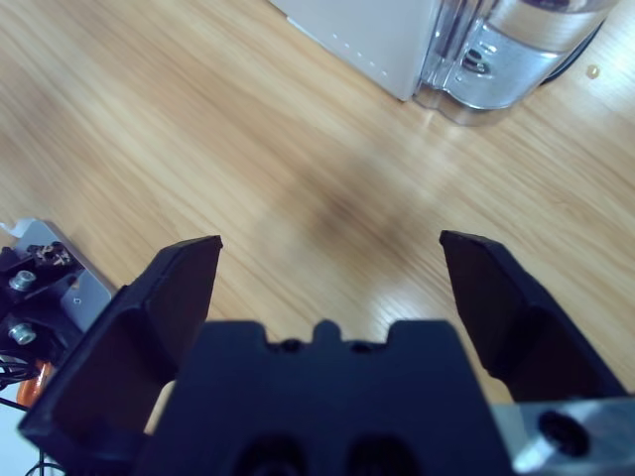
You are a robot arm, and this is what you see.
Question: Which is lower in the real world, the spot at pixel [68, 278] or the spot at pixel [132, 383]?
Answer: The spot at pixel [68, 278] is lower.

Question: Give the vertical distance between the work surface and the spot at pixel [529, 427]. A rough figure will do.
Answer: Its height is 18 cm.

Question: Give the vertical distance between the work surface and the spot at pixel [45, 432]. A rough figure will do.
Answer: It's 19 cm up.

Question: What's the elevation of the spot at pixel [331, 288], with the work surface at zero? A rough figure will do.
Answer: Its height is 0 cm.

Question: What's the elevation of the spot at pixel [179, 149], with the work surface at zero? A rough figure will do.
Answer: It's 0 cm up.

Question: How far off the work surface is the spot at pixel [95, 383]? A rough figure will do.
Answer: It's 18 cm up.

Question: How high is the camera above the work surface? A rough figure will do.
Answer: It's 23 cm up.

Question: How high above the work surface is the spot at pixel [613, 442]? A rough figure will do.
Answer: It's 18 cm up.

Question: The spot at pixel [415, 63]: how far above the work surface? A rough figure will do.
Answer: Its height is 5 cm.

